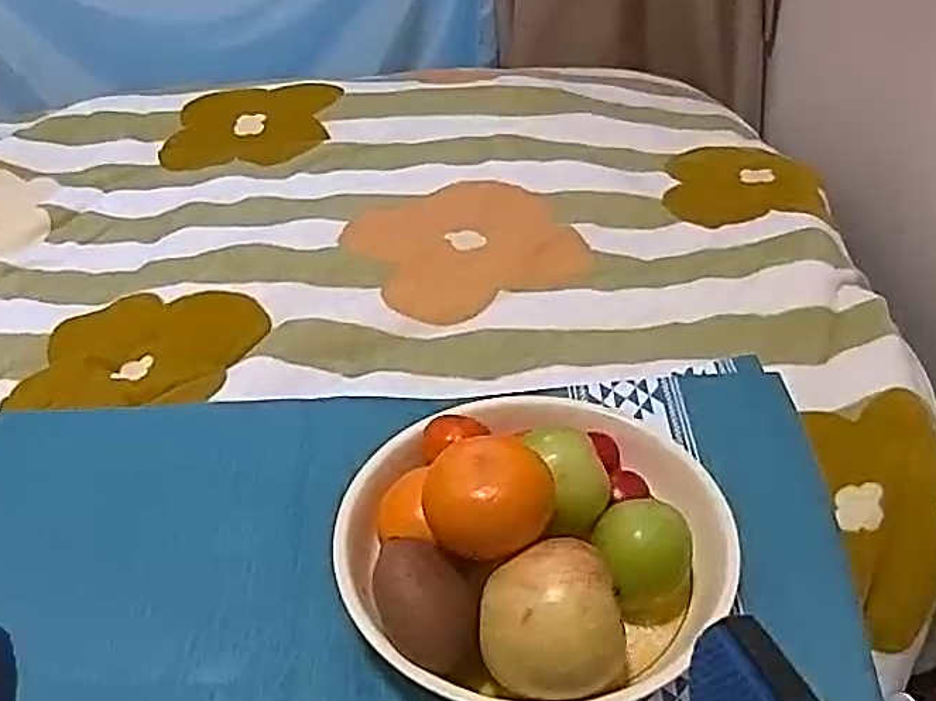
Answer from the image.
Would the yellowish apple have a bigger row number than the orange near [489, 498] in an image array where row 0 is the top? yes
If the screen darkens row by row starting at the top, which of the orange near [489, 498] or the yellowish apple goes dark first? the orange
